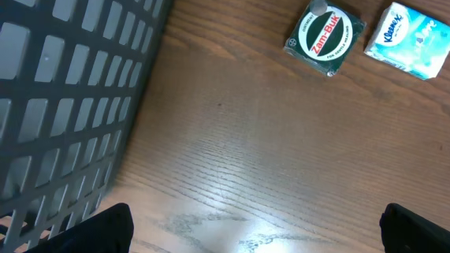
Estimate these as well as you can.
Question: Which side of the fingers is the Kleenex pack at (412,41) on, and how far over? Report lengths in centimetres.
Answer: right by 16.1

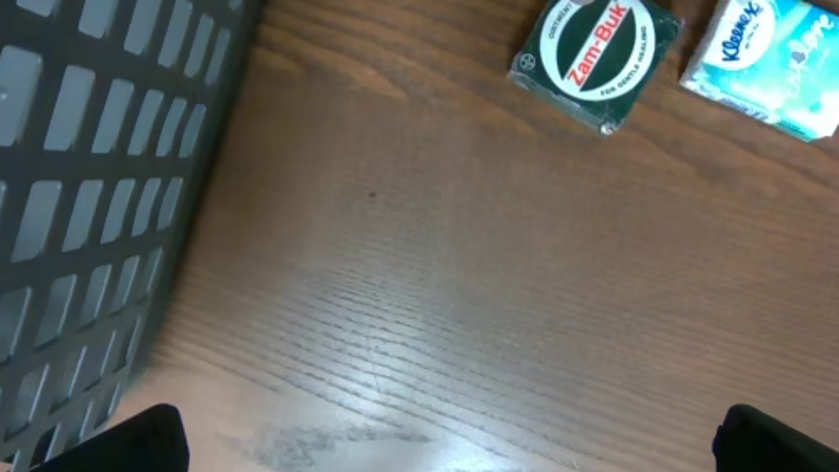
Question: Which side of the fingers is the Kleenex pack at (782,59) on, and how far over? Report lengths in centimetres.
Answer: right by 16.1

